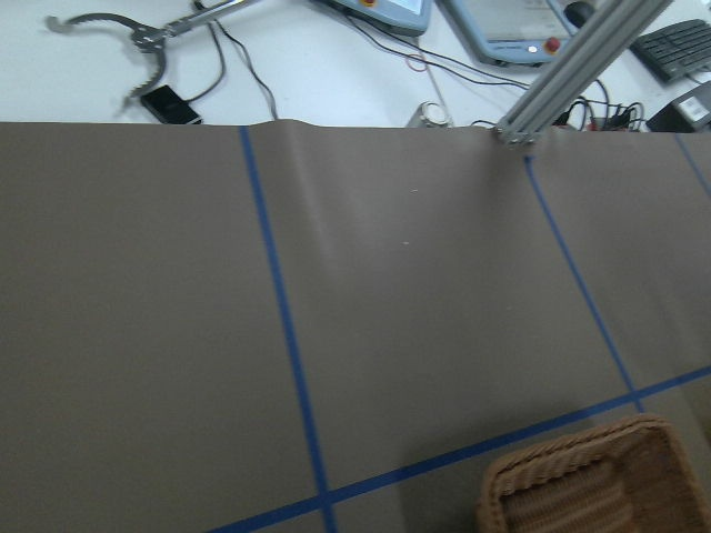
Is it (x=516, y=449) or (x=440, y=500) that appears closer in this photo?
(x=440, y=500)

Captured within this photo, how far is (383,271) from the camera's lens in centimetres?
57.2

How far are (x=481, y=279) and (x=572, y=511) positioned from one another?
26.4 centimetres

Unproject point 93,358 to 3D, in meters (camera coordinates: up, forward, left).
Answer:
(-0.072, 0.414, 0.210)

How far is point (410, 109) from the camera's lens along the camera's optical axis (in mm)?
848

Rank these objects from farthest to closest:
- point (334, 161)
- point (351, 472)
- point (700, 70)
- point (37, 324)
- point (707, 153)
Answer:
point (700, 70) → point (707, 153) → point (334, 161) → point (351, 472) → point (37, 324)

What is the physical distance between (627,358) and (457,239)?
0.901 feet

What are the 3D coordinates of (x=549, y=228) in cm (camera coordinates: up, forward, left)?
(5.7, 72.4, -27.2)

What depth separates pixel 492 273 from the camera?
63.9 centimetres

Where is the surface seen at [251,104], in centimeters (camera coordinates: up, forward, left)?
(22.9, 72.1, 14.5)

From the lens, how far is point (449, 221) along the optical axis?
2.129 ft

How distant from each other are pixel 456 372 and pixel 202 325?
26.6 centimetres

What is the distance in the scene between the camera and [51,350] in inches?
15.92

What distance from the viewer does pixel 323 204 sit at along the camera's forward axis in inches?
22.83

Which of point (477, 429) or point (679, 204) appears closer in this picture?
point (477, 429)

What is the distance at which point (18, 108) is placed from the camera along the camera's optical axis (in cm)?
58.2

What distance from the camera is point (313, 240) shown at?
0.55 metres

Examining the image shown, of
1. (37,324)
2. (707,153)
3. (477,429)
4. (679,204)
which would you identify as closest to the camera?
(37,324)

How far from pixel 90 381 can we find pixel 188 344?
8.0 centimetres

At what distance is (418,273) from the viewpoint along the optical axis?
0.59 m

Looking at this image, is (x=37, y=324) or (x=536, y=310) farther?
(x=536, y=310)

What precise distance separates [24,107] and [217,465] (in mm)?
468

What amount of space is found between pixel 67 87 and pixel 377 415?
53.2cm
